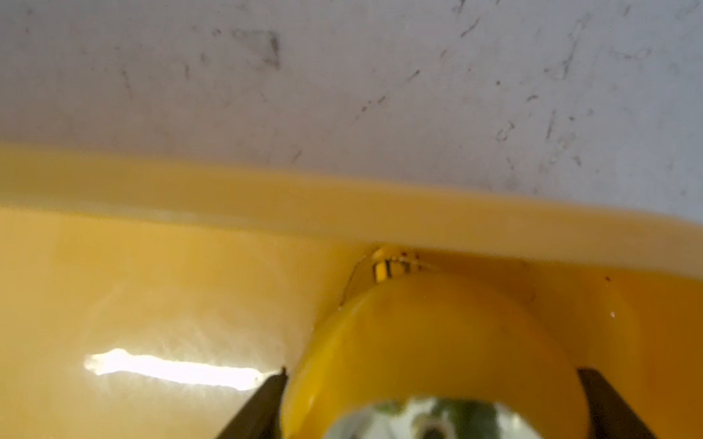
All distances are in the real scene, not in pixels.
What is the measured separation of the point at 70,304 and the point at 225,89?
0.195 feet

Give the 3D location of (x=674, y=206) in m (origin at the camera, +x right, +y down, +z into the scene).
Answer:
(0.085, -0.003, 0.104)

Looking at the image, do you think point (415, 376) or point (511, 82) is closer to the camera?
point (415, 376)

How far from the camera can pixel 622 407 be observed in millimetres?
77

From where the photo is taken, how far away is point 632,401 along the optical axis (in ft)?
0.343

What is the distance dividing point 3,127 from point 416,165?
0.098 meters

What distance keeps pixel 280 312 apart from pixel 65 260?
51mm

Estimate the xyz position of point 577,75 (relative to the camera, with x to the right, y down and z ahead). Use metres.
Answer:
(0.058, -0.034, 0.100)

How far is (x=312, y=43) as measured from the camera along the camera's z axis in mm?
106

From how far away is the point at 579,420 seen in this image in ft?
0.232

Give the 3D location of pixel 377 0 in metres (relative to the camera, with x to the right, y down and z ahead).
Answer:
(0.006, -0.050, 0.102)

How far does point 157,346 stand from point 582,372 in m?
0.098

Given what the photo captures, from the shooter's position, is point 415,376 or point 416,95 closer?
point 415,376

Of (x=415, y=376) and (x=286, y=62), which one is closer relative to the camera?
(x=415, y=376)

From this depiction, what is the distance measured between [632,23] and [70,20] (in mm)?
137

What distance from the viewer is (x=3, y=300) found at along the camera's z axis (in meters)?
0.123

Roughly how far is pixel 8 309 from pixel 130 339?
28mm

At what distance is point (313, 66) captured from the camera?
10.7 centimetres

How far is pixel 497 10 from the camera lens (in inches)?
3.90

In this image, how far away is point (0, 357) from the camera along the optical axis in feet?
0.414

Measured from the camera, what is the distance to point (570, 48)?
0.324ft
